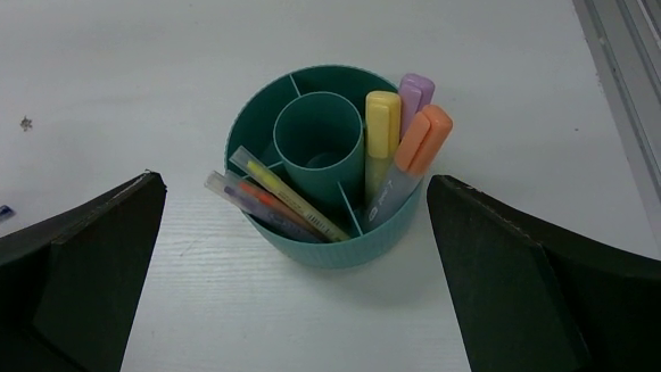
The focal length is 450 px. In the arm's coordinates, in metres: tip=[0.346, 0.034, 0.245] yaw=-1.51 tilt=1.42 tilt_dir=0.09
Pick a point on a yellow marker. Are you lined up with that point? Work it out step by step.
Yellow marker: pixel (381, 105)
Where the gripper would land if lowered vertically: (352, 309)
Gap right in the picture ≈ 0.036 m
Gap up in the picture ≈ 0.103 m
Picture right, in the arm's axes = (cos(yaw), sin(yaw)) = (cos(-1.51), sin(-1.51)) = (0.061, -0.998)
Picture up, in the arm's axes = (-sin(yaw), cos(yaw)) = (0.998, 0.061)
Move = gap right * picture right + gap up * picture up = 0.036 * (0.061, -0.998) + 0.103 * (0.998, 0.061) = (0.105, -0.030) m
New position = tip + move = (0.346, 0.034) + (0.105, -0.030) = (0.451, 0.004) m
Distance to move = sqrt(0.105^2 + (-0.030)^2) = 0.109 m
Lined up (within 0.02 m)? 0.109 >= 0.02, so no
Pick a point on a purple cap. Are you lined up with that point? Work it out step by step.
Purple cap: pixel (416, 89)
Where the gripper would land if lowered vertically: (352, 309)
Gap right in the picture ≈ 0.061 m
Gap up in the picture ≈ 0.114 m
Picture right, in the arm's axes = (cos(yaw), sin(yaw)) = (cos(-1.51), sin(-1.51)) = (0.061, -0.998)
Picture up, in the arm's axes = (-sin(yaw), cos(yaw)) = (0.998, 0.061)
Move = gap right * picture right + gap up * picture up = 0.061 * (0.061, -0.998) + 0.114 * (0.998, 0.061) = (0.117, -0.054) m
New position = tip + move = (0.346, 0.034) + (0.117, -0.054) = (0.463, -0.020) m
Distance to move = sqrt(0.117^2 + (-0.054)^2) = 0.129 m
Lined up (within 0.02 m)? 0.129 >= 0.02, so no
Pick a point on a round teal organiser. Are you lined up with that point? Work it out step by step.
Round teal organiser: pixel (303, 123)
Where the gripper would land if lowered vertically: (352, 309)
Gap right in the picture ≈ -0.021 m
Gap up in the picture ≈ 0.116 m
Picture right, in the arm's axes = (cos(yaw), sin(yaw)) = (cos(-1.51), sin(-1.51)) = (0.061, -0.998)
Picture up, in the arm's axes = (-sin(yaw), cos(yaw)) = (0.998, 0.061)
Move = gap right * picture right + gap up * picture up = -0.021 * (0.061, -0.998) + 0.116 * (0.998, 0.061) = (0.114, 0.028) m
New position = tip + move = (0.346, 0.034) + (0.114, 0.028) = (0.460, 0.062) m
Distance to move = sqrt(0.114^2 + 0.028^2) = 0.117 m
Lined up (within 0.02 m)? 0.117 >= 0.02, so no
